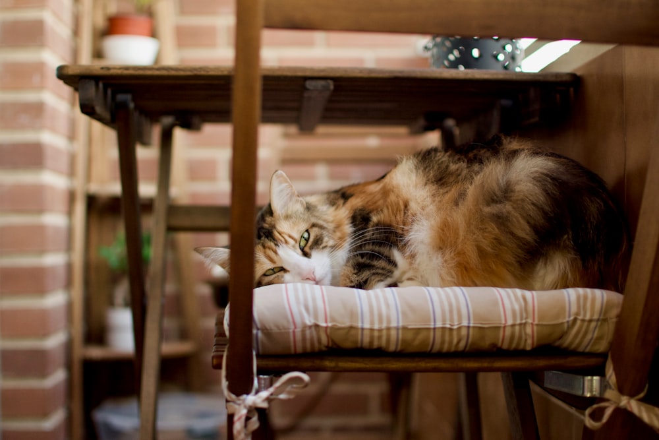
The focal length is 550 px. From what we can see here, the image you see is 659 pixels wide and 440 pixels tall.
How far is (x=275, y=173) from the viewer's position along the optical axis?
1024 mm

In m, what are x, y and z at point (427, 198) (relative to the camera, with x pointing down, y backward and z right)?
(-0.04, -1.00, 0.18)

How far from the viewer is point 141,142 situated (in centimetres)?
142

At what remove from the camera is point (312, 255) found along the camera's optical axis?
1.03 meters

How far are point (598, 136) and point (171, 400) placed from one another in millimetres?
1621

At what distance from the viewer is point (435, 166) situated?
106cm

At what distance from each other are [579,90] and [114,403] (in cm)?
176

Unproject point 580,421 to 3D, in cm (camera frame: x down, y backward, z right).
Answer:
(40, -111, 50)

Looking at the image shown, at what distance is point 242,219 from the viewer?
61cm

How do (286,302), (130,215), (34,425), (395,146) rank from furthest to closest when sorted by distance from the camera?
(395,146)
(34,425)
(130,215)
(286,302)

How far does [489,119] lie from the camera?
1364 mm

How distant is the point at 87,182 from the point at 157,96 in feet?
2.93

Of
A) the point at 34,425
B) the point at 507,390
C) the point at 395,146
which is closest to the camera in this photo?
the point at 507,390

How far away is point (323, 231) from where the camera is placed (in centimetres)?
109

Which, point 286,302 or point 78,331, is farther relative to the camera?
point 78,331

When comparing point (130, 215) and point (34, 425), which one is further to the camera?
point (34, 425)

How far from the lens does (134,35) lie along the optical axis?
1848 mm

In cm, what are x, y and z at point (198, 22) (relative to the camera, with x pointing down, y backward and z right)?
(-74, -208, -49)

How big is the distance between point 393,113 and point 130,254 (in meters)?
0.74

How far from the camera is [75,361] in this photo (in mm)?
1828

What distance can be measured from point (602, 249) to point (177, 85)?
0.82 metres

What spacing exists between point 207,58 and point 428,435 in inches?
65.0

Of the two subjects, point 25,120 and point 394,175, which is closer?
point 394,175
